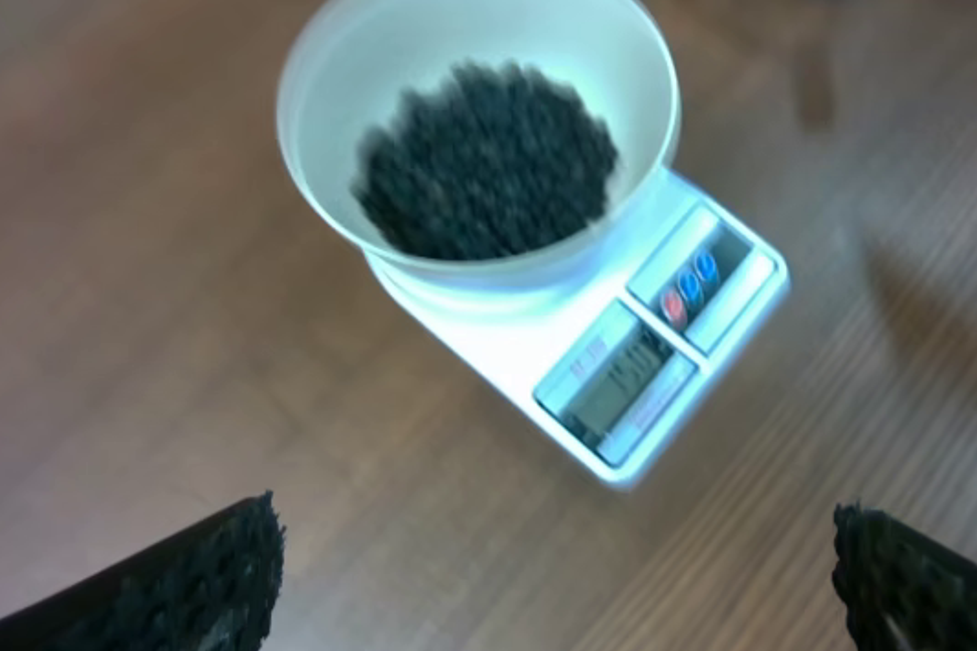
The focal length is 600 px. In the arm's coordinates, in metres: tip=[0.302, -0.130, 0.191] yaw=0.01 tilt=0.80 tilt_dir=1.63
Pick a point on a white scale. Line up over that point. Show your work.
White scale: at (603, 351)
Going straight down, the gripper lands at: (585, 536)
Error right in the picture: about 0.009 m
Error up in the picture: about 0.088 m
Picture right, in the arm's axes = (cos(yaw), sin(yaw)) = (cos(0.01), sin(0.01)) = (1.000, 0.010)
Picture up, in the arm's axes = (-sin(yaw), cos(yaw)) = (-0.010, 1.000)
Move = error right * picture right + error up * picture up = 0.009 * (1.000, 0.010) + 0.088 * (-0.010, 1.000) = (0.008, 0.088) m
New position = tip + move = (0.302, -0.130) + (0.008, 0.088) = (0.310, -0.042) m
Length of the move = sqrt(0.008^2 + 0.088^2) = 0.088 m
Lined up before the move (within 0.02 m)? 0.088 >= 0.02, so no
